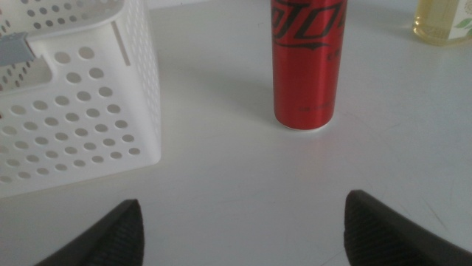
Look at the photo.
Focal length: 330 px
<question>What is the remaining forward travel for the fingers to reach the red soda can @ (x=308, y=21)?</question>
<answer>Roughly 134 millimeters.</answer>
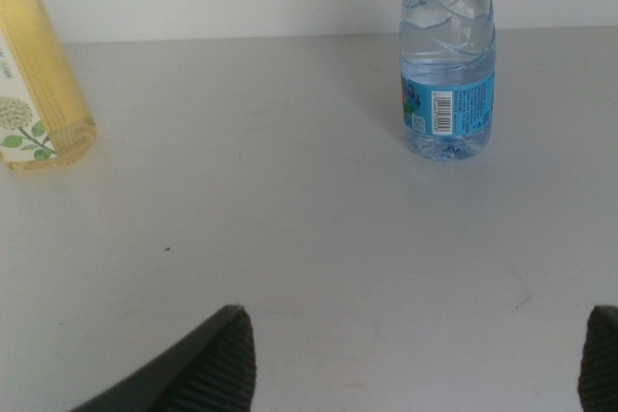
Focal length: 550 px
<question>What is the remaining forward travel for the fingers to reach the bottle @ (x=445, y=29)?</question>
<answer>Roughly 268 millimeters.</answer>
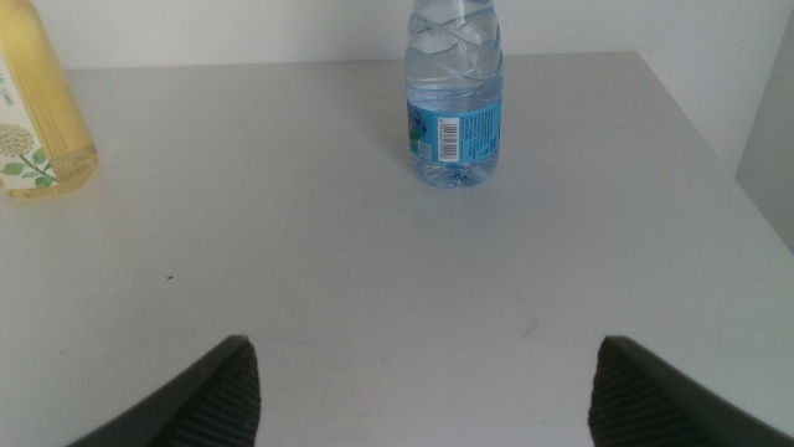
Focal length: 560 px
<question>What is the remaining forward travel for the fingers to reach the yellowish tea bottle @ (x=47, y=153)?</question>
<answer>Roughly 299 millimeters.</answer>
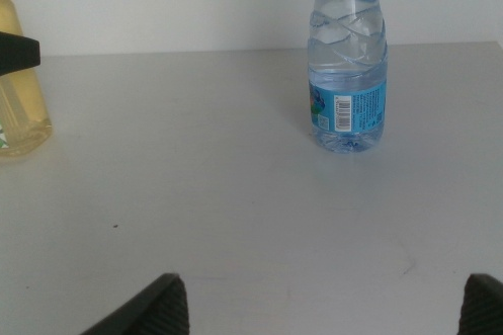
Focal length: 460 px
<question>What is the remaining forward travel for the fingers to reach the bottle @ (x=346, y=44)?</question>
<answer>Roughly 271 millimeters.</answer>
